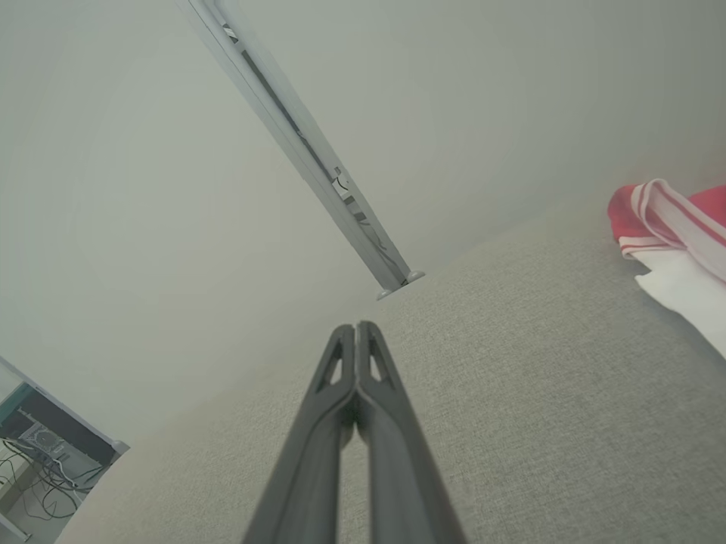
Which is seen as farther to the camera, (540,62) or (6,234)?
(6,234)

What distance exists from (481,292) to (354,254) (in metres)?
0.452

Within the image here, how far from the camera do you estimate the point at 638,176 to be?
0.361 metres

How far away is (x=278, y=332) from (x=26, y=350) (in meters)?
0.707

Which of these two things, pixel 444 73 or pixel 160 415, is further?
pixel 160 415

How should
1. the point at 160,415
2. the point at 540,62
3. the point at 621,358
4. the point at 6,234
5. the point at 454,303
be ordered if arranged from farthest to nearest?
the point at 160,415, the point at 6,234, the point at 540,62, the point at 454,303, the point at 621,358

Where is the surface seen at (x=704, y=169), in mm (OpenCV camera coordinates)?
(277, -83, 307)

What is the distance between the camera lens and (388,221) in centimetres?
75.5

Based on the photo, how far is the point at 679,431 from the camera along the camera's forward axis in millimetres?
168

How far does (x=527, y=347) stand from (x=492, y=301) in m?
0.075

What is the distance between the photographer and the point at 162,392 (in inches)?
38.46

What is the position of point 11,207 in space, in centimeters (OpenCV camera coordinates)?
(-75.3, -14.0, 76.9)

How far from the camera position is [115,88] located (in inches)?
26.40

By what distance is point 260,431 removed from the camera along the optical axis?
0.384 meters

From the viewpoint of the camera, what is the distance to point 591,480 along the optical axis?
173 mm

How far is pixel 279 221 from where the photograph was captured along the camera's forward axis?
759 mm

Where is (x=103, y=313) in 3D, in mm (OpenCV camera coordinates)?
(-630, 101, 876)

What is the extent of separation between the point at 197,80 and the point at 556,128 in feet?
2.046

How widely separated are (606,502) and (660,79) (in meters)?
0.708

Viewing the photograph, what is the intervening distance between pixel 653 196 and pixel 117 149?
2.727 feet

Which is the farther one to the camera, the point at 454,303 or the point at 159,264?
the point at 159,264

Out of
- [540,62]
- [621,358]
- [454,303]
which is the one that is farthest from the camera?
[540,62]

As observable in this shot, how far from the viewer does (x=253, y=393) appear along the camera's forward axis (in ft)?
1.609
